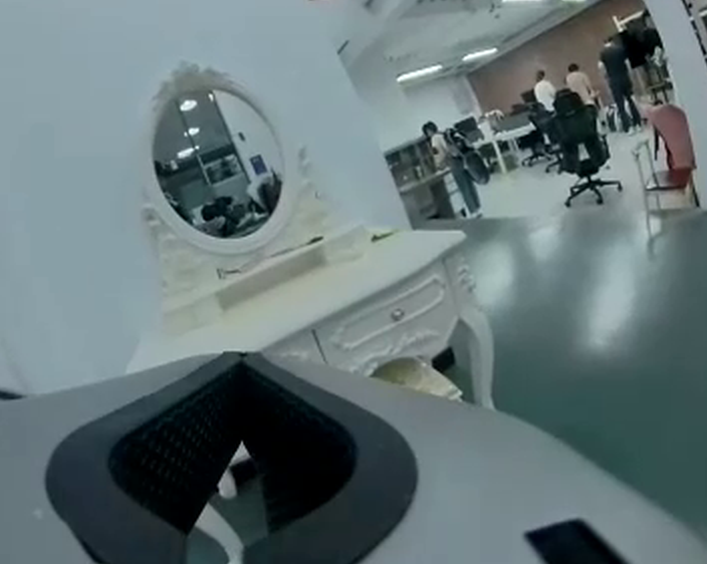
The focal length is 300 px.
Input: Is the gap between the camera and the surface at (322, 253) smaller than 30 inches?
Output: No.
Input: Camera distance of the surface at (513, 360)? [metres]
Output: 1.364 metres.
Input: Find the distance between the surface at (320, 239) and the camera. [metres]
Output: 0.993 metres.
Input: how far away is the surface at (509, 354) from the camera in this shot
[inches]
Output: 55.1 inches.
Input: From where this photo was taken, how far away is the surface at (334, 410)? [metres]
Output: 0.087 metres.
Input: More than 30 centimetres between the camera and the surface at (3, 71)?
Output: Yes.
